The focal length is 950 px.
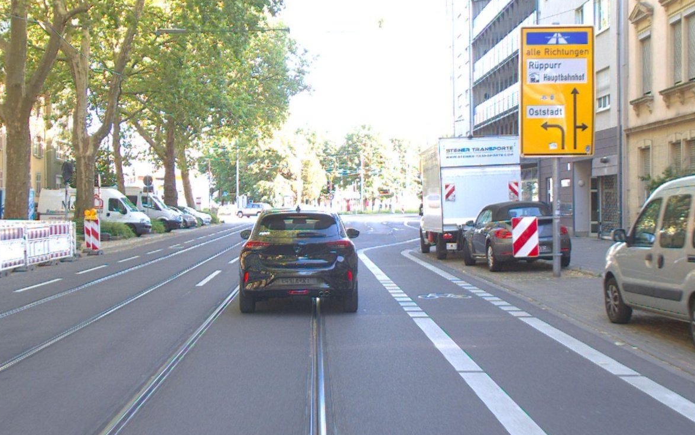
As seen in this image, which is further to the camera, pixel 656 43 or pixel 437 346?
pixel 656 43

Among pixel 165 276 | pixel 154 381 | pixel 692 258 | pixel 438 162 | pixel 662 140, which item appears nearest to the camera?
pixel 154 381

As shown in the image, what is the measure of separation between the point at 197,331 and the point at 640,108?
2307 cm

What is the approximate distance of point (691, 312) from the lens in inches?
404

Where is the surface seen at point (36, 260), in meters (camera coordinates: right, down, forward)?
(-7.98, 1.03, 24.45)

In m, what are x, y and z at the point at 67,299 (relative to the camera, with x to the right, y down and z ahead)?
(-4.61, 1.28, 15.73)

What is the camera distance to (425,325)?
39.3 ft

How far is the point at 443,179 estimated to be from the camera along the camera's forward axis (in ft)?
82.8

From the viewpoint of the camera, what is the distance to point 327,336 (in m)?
11.2

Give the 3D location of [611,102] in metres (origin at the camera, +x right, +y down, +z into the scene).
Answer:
(9.41, -3.88, 33.98)

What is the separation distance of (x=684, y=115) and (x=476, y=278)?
11138mm

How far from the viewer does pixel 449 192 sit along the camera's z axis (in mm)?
25275

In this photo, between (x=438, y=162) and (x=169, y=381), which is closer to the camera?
(x=169, y=381)

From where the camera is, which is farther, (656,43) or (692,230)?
(656,43)

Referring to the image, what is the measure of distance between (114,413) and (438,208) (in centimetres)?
1970

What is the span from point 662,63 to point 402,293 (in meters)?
16.7

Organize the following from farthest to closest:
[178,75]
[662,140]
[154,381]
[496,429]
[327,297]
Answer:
[178,75] → [662,140] → [327,297] → [154,381] → [496,429]

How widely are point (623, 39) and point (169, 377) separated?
27.2 meters

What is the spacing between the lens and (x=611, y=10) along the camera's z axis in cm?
3379

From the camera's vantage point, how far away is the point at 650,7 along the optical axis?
98.0 feet

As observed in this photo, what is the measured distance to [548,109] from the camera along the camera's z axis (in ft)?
62.8

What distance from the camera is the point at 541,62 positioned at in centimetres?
1912

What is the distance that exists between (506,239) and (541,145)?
2.56 meters
